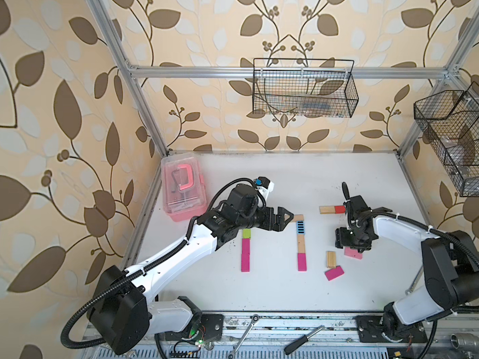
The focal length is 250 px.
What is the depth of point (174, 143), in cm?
123.8
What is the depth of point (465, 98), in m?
0.827
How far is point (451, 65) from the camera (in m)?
0.898
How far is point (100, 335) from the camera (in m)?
0.430
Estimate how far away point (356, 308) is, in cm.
79.4
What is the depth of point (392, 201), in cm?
104.1
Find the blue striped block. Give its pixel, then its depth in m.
(301, 227), 0.956 m
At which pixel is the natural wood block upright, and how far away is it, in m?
(300, 238), 0.935 m
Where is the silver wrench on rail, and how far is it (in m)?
(230, 356), 0.702 m
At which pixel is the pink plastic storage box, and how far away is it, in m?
(184, 194), 0.969 m
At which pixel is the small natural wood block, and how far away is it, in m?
(330, 255), 0.886 m
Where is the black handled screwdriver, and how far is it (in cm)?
(296, 343), 72.2 cm
